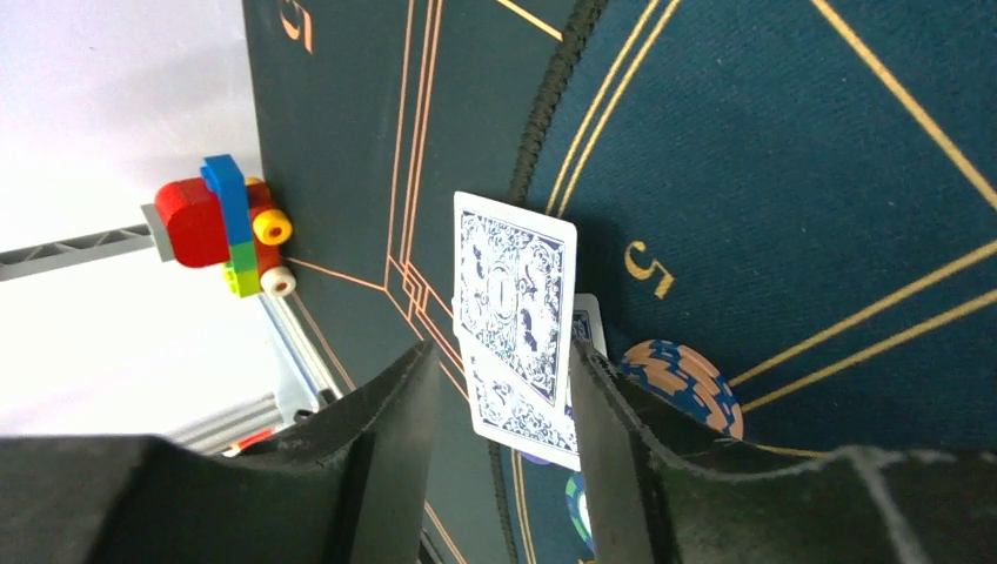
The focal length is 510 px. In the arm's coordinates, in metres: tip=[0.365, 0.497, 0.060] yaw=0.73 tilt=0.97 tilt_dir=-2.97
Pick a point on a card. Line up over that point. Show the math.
Card: at (517, 422)
Where the gripper would land: (590, 341)
Error right in the picture ~ -0.031 m
Error up in the picture ~ -0.047 m
Picture right, in the arm's axes = (cos(yaw), sin(yaw)) = (cos(0.73), sin(0.73)) = (0.745, 0.667)
Picture up, in the arm's axes = (-sin(yaw), cos(yaw)) = (-0.667, 0.745)
Move = error right * picture right + error up * picture up = -0.031 * (0.745, 0.667) + (-0.047) * (-0.667, 0.745) = (0.008, -0.056) m
New position = tip + move = (0.365, 0.497) + (0.008, -0.056) = (0.373, 0.441) m
Length of the move = sqrt(0.008**2 + (-0.056)**2) = 0.057 m
Lined up before moving (within 0.02 m)? 0.057 >= 0.02, so no
